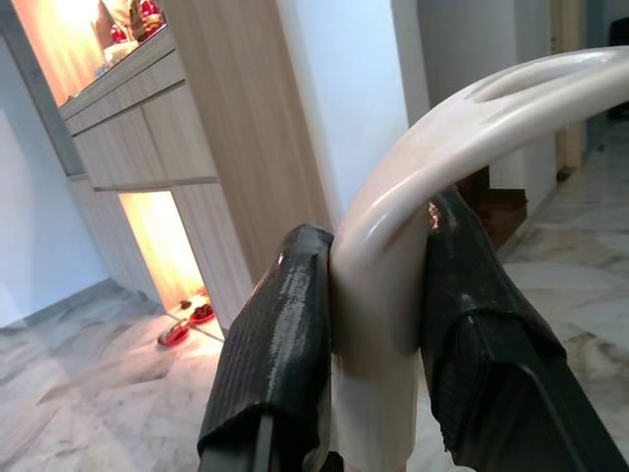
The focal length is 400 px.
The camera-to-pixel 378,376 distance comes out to 0.083 m.
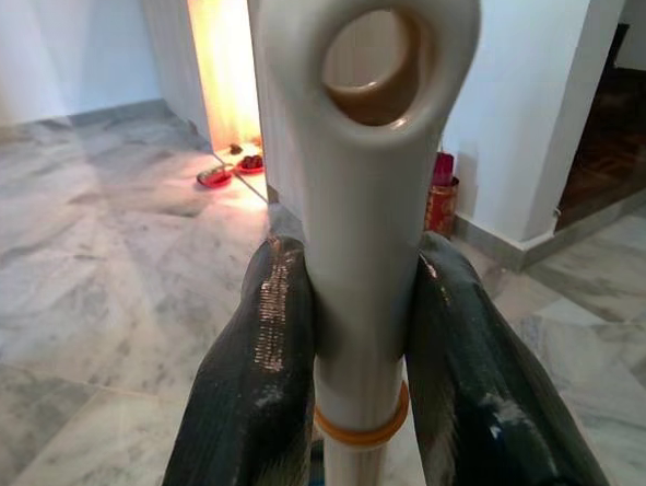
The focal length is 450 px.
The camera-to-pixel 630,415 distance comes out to 0.929 m.
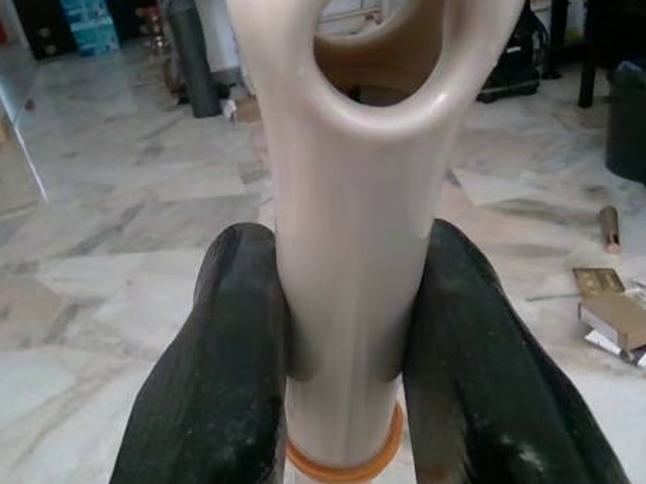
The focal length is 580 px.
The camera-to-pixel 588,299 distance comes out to 1.142 m.
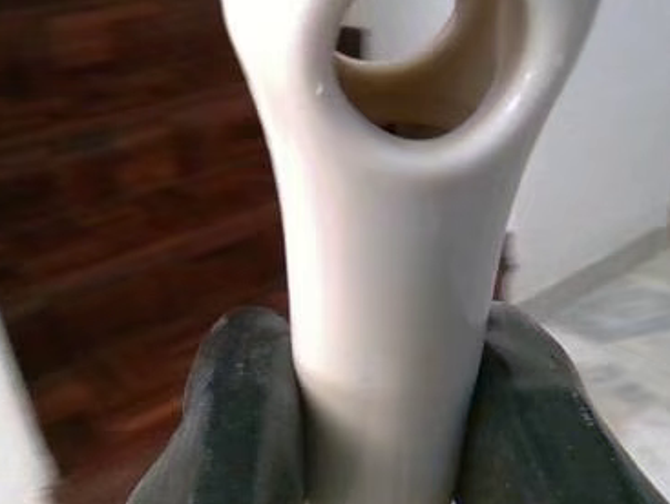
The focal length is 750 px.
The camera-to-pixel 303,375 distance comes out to 0.079 m.
